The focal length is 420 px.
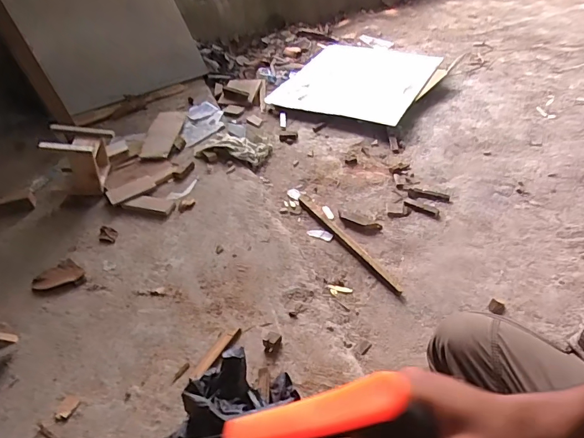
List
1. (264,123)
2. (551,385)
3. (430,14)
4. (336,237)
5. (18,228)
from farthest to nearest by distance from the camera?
(430,14), (264,123), (18,228), (336,237), (551,385)

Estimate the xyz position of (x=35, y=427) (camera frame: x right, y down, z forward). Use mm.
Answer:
(-474, 392, 842)

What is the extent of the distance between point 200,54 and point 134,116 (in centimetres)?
41.3

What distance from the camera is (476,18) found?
2.327 meters

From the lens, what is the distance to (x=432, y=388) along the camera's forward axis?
0.761ft

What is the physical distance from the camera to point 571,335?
0.830 m

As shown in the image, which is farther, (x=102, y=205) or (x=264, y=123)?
(x=264, y=123)

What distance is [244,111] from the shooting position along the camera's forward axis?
1.691m

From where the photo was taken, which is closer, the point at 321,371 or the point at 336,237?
the point at 321,371

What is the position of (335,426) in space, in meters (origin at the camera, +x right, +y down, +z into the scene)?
(0.023, 0.107, 0.211)

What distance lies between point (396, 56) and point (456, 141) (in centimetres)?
63.0

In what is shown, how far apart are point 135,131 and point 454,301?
4.086ft

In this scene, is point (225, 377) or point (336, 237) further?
point (336, 237)

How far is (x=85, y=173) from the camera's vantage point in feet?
4.340

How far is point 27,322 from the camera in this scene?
40.78 inches

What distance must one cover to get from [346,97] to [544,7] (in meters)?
1.488

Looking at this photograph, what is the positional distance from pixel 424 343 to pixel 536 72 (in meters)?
1.498

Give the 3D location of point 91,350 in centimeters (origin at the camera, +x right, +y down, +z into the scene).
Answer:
(-41.9, 28.2, 94.8)

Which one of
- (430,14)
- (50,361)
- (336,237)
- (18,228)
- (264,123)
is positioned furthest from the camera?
(430,14)

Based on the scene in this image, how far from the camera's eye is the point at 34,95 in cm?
164.4

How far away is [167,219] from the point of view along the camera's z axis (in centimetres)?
123.1

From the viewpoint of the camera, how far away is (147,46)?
6.354 ft

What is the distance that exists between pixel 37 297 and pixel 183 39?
1.227 m
